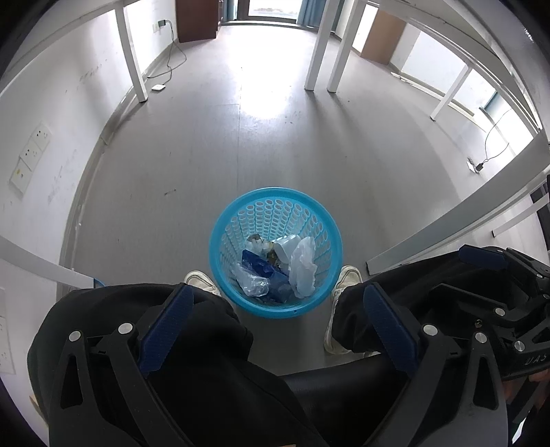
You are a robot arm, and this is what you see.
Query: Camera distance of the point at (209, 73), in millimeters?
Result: 1038 millimeters
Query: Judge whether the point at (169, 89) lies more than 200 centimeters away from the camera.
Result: No
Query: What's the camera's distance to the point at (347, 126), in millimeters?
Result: 933 millimeters
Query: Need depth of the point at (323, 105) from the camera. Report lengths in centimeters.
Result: 98.3 centimeters
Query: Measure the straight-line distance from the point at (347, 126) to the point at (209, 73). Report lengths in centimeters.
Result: 93.4 centimeters
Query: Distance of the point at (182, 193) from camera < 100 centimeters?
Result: Yes
